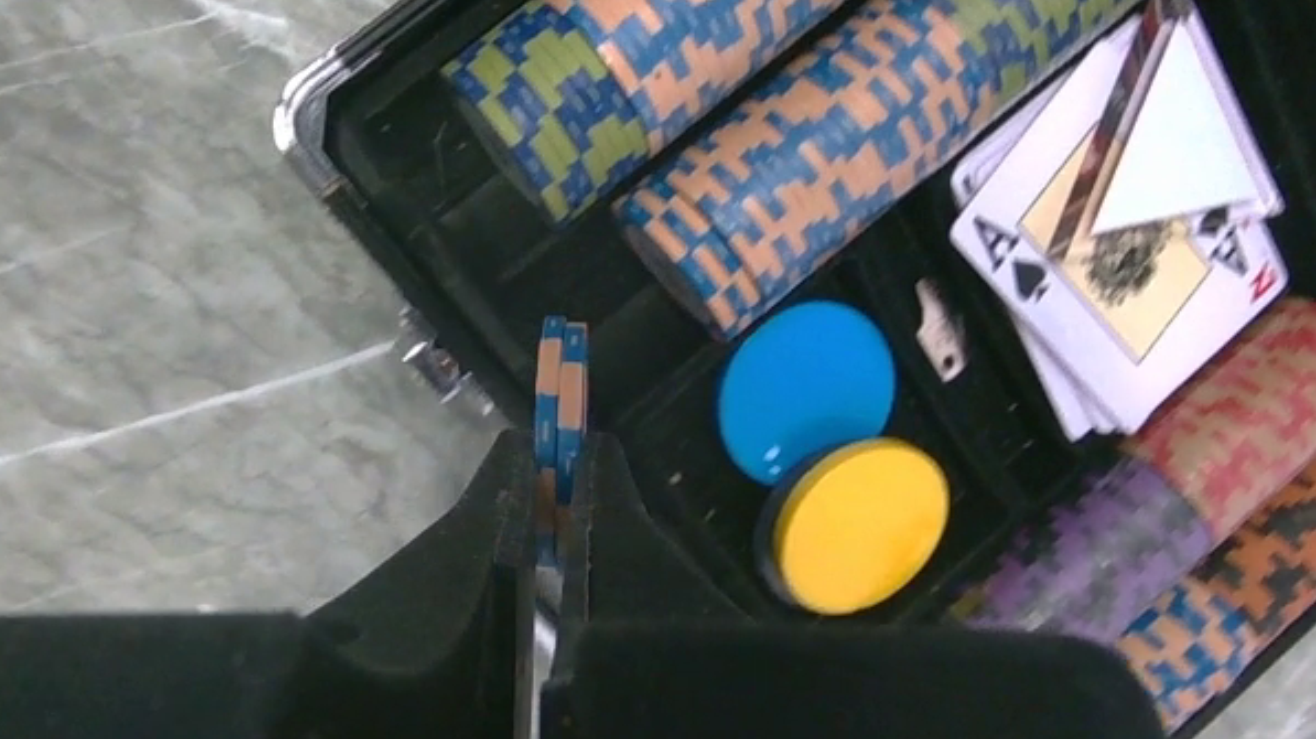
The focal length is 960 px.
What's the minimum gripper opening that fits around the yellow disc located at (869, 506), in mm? Probably around 50mm.
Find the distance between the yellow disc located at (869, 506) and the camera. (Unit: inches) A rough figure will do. Roughly 10in.
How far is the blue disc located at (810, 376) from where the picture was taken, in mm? About 246mm.
